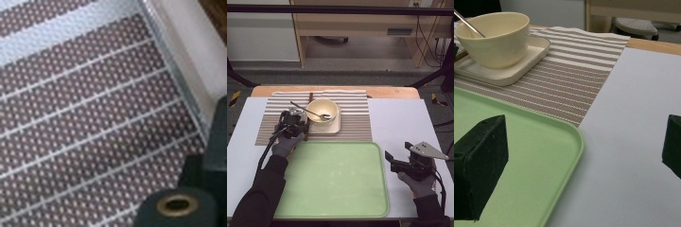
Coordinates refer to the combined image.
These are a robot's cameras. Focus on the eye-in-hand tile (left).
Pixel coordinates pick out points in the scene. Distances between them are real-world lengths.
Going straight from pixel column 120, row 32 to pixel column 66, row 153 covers 4.5 centimeters.
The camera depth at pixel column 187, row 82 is 14.8 centimeters.
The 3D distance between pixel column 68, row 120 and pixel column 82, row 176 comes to 1.9 centimeters.
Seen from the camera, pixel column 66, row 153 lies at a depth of 15.0 centimeters.
